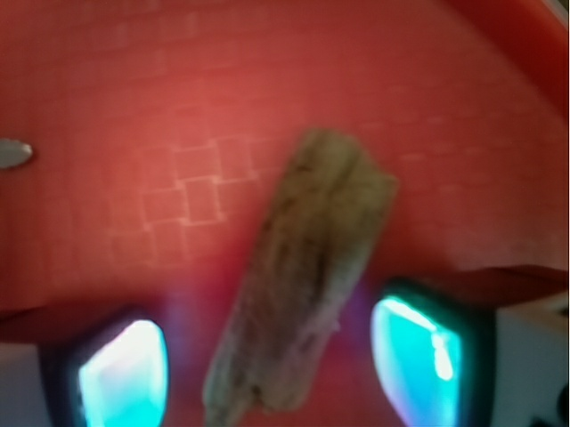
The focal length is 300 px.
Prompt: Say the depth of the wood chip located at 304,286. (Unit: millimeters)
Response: I'd say 65 millimeters.

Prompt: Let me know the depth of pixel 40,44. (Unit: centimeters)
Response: Somewhere near 6.4 centimeters.

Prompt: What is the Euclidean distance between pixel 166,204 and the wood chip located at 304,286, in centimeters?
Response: Looks like 3.6 centimeters.

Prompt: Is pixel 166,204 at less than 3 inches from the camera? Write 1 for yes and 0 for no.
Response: 1

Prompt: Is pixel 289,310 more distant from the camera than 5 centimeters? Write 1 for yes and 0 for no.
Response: 1

